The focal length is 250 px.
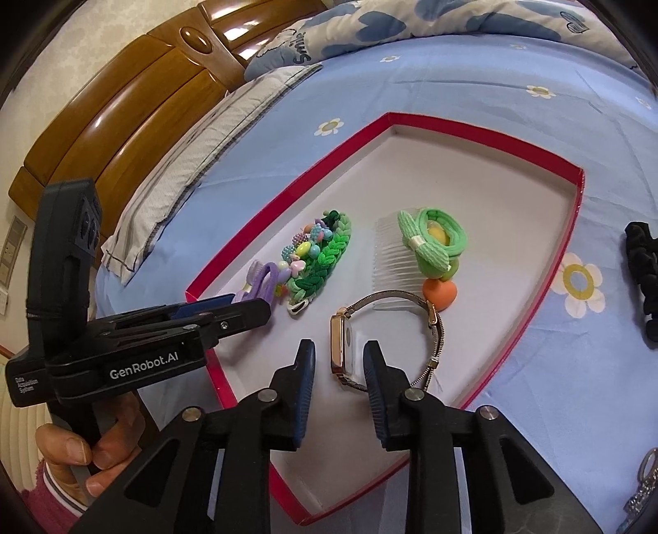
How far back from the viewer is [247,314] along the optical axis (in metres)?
0.152

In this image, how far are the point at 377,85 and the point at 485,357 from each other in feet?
1.421

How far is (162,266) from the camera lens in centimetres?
32.6

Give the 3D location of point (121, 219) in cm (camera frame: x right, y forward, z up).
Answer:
(-61.1, 51.7, 17.8)

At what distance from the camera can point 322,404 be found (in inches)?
5.40

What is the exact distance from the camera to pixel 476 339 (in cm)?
12.1

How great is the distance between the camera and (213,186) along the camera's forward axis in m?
0.389

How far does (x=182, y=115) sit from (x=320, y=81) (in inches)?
21.95

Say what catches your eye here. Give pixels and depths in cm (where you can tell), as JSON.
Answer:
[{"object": "blue-and-cream patterned quilt", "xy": [411, 24]}, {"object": "glossy carved wooden headboard", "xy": [136, 102]}, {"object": "grey-white striped pillow", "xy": [197, 151], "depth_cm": 43.9}]

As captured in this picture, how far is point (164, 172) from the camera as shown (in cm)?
42.1

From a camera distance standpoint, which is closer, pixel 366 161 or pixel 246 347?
pixel 246 347

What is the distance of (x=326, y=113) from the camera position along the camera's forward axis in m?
0.340

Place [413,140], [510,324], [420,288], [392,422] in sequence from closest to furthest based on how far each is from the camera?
[392,422], [510,324], [420,288], [413,140]

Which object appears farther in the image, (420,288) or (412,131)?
(412,131)

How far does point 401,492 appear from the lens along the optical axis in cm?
9.4

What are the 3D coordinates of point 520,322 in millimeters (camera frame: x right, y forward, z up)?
(101, 110, -22)

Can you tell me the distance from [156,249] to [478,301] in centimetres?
48.2

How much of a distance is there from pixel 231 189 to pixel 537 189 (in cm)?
37.8
